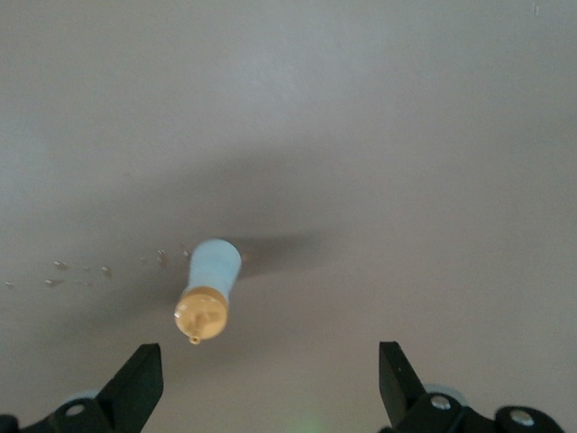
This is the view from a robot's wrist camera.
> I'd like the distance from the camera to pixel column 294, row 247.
54.6 cm or so.
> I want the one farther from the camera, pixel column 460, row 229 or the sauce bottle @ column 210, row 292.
The more distant is pixel column 460, row 229.
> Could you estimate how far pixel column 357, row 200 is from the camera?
The depth is 53.5 cm.
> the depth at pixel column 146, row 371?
13.8 cm from the camera.
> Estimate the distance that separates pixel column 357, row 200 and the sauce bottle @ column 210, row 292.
That's roughly 25.1 cm.
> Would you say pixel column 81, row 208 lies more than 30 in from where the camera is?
No
